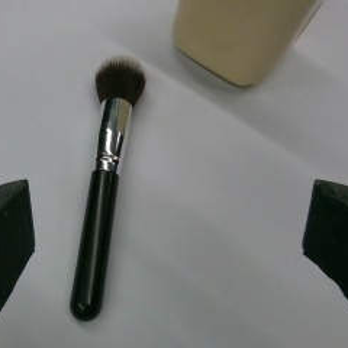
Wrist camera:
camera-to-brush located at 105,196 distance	176 mm
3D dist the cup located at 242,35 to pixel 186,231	124 mm
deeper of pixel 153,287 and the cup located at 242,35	the cup located at 242,35
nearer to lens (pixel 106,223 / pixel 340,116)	pixel 106,223
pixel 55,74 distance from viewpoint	219 mm
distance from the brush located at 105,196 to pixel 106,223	16 mm
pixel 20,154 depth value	189 mm
